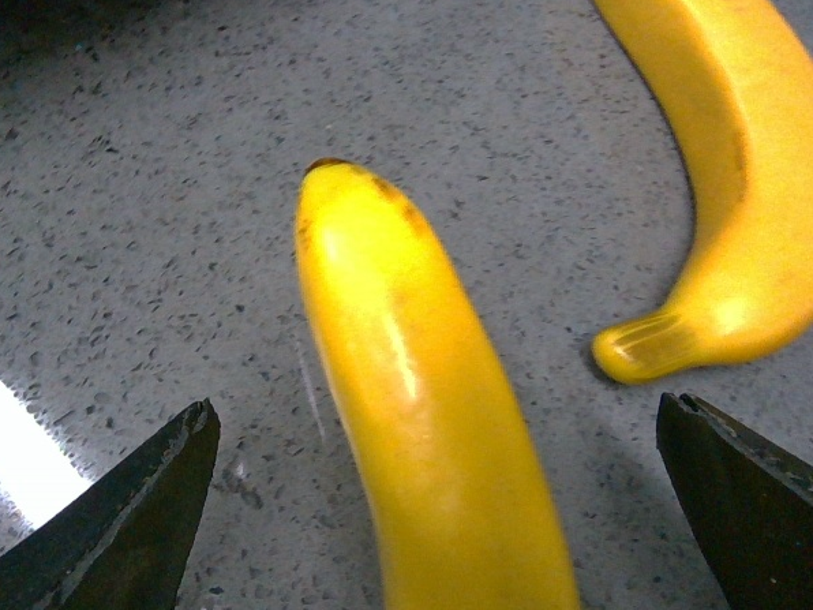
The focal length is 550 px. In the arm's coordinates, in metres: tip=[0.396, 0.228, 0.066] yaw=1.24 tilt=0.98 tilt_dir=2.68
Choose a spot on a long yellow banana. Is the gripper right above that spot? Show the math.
Long yellow banana: pixel (465, 520)
Where the gripper would land: (415, 414)
Error right in the picture ≈ 0.008 m
Error up in the picture ≈ -0.018 m
Picture right, in the arm's axes = (cos(yaw), sin(yaw)) = (cos(1.24), sin(1.24)) = (0.325, 0.946)
Picture up, in the arm's axes = (-sin(yaw), cos(yaw)) = (-0.946, 0.325)
Move = error right * picture right + error up * picture up = 0.008 * (0.325, 0.946) + (-0.018) * (-0.946, 0.325) = (0.020, 0.002) m
New position = tip + move = (0.396, 0.228) + (0.020, 0.002) = (0.416, 0.230) m
Distance to move = sqrt(0.020^2 + 0.002^2) = 0.02010 m
Lined up (within 0.02 m)? 0.02010 >= 0.02, so no
